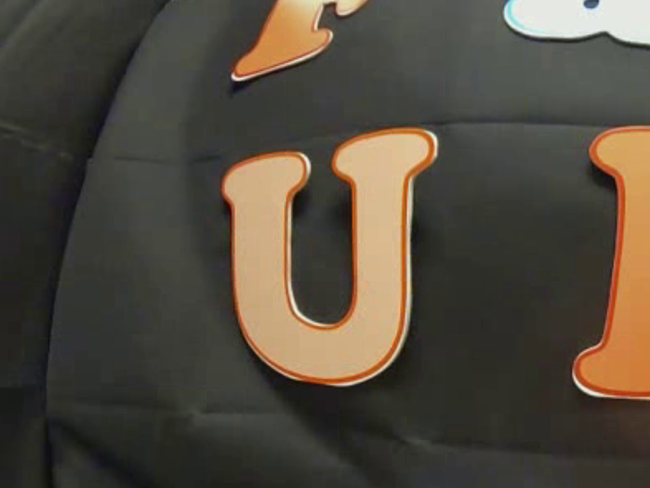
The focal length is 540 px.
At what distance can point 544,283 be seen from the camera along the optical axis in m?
0.489

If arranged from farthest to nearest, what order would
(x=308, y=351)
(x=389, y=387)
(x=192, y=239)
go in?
1. (x=192, y=239)
2. (x=308, y=351)
3. (x=389, y=387)

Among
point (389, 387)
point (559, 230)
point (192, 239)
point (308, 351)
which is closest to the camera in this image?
point (559, 230)

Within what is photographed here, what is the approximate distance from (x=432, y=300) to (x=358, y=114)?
286mm

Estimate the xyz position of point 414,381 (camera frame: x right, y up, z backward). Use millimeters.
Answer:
(93, -165, -542)

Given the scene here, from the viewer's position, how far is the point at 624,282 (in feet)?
1.467

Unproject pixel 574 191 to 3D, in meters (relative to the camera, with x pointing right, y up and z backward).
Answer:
(0.242, 0.069, -0.495)

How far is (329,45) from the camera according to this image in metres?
0.723

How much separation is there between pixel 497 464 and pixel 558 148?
15.29 inches

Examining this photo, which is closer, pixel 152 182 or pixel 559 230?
pixel 559 230

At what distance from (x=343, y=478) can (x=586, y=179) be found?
19.24 inches

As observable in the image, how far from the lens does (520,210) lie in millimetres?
518

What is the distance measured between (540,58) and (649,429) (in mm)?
495

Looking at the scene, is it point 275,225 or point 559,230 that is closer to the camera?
point 559,230

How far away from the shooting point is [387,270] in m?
0.565

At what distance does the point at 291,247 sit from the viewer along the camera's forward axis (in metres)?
0.665

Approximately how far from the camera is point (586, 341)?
1.500 feet

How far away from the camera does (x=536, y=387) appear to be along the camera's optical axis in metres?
0.475

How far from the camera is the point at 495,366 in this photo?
499 mm

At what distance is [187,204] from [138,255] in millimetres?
106

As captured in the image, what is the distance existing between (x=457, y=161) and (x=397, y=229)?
104 millimetres

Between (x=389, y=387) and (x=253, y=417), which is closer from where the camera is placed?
(x=389, y=387)

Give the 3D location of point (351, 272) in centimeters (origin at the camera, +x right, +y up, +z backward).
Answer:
(3.1, -3.7, -61.1)
